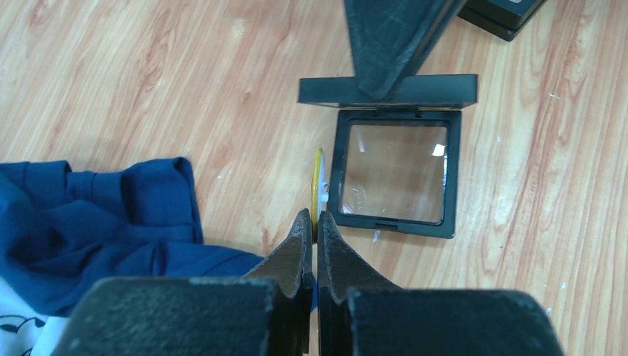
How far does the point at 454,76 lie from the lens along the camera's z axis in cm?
11.4

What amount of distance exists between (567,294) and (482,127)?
0.324 ft

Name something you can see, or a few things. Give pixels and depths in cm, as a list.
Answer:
- open black square frame case [392, 225]: 17.0 cm
- brooch [318, 182]: 13.7 cm

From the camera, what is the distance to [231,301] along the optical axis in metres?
0.033

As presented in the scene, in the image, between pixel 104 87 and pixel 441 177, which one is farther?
pixel 104 87

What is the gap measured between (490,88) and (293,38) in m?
0.144

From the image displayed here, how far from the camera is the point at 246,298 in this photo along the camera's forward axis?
3.3 centimetres

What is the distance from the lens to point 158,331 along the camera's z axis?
0.102 feet

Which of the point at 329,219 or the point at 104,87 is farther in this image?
the point at 104,87

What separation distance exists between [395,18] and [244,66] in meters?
0.169

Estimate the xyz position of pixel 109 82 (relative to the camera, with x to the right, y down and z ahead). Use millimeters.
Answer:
(-192, -90, 289)

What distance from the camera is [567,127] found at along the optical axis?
179mm

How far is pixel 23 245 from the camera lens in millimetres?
161

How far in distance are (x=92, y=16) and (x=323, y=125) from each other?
281 millimetres

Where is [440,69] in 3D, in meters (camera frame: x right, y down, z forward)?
(0.078, -0.073, 0.207)

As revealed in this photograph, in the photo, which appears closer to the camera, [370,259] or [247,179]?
[370,259]

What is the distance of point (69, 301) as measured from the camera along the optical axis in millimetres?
165

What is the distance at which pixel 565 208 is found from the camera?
170 mm
